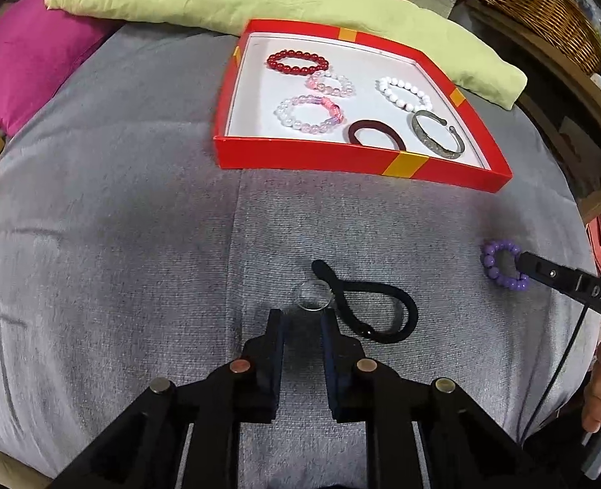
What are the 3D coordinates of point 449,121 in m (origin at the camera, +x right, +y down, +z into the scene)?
(0.174, -0.144, 0.240)

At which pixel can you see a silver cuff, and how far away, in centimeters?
(438,133), 21.9 centimeters

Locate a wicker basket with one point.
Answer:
(543,6)

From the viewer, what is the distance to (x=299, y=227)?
15.3cm

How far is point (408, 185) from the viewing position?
18.4 cm

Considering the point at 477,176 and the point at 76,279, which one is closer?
the point at 76,279

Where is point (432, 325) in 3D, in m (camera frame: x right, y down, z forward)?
(0.081, 0.049, 0.138)

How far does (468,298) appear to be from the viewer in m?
0.151

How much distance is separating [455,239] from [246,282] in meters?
0.152

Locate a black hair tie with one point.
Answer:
(376, 311)

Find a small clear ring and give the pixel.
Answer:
(312, 295)

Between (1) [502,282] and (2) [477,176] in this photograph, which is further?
(2) [477,176]

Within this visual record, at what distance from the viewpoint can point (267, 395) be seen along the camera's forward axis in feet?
0.222

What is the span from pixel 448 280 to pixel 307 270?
97 mm

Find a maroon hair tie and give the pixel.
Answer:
(376, 133)

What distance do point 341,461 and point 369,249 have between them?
0.417 ft

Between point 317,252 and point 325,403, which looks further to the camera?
point 317,252

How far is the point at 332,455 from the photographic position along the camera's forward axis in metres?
0.104

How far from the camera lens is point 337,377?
7.1cm

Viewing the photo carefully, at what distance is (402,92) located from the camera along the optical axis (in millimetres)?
244

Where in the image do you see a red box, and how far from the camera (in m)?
[342, 158], 0.166 m

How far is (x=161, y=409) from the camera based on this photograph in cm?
5.2

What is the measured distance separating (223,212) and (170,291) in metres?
0.056
